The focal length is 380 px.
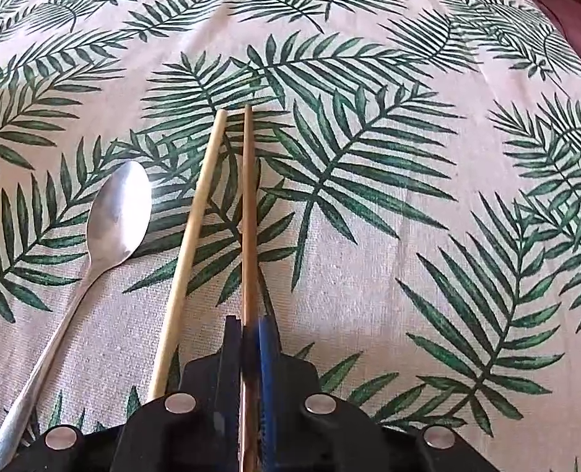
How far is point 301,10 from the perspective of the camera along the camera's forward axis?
260 mm

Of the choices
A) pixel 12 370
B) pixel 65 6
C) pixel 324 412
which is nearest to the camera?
pixel 324 412

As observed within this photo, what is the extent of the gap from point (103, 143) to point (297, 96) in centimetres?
10.6

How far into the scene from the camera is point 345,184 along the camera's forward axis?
0.168 meters

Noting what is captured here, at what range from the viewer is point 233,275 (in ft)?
0.467

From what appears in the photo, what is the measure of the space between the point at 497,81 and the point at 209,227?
0.224 metres

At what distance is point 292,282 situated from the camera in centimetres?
14.2

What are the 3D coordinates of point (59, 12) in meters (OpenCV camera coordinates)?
(-0.218, -0.220, 0.274)

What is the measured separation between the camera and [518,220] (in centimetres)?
16.4

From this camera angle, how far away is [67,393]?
0.369 ft

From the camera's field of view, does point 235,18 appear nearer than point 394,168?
No

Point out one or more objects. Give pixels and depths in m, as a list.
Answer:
- metal spoon [118,220]: 0.147 m
- palm-leaf cloth [437,189]: 0.170 m
- brown chopstick [248,214]: 0.152 m
- pale chopstick [189,245]: 0.143 m

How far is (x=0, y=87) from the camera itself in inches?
7.99

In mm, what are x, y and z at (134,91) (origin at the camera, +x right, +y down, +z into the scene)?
(-90, -86, 199)

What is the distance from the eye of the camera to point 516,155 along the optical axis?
0.188 meters

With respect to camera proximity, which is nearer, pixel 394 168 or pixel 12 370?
pixel 12 370

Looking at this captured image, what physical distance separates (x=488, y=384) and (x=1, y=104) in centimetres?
31.9

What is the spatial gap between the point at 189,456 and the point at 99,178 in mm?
141
